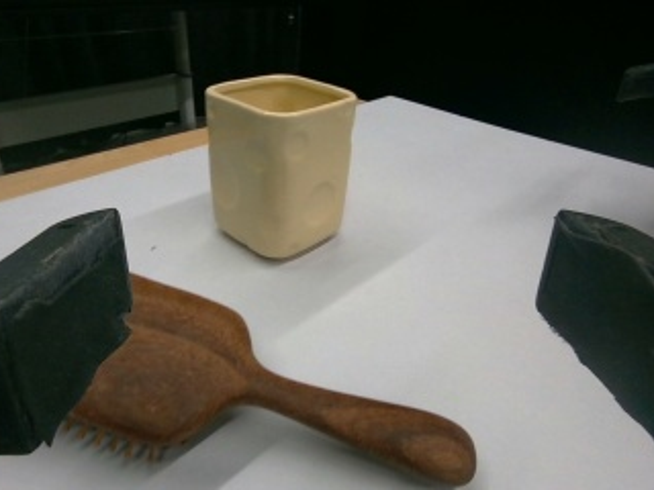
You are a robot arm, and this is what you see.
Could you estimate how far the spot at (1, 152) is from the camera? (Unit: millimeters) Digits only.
1409
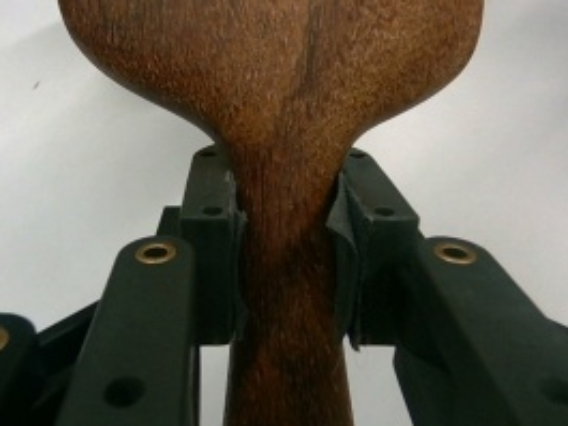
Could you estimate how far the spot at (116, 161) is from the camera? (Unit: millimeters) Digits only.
244
